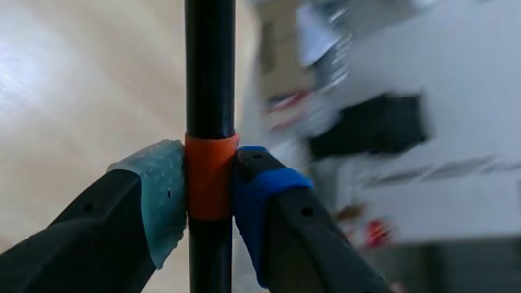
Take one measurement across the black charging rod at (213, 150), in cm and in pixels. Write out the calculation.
Real span ≈ 1.3 cm
Edge pixels: (185, 150), (233, 150)
Apparent span = 233 - 185 = 48 px
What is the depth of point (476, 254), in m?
4.149
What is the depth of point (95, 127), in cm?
34.9
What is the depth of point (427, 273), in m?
4.299
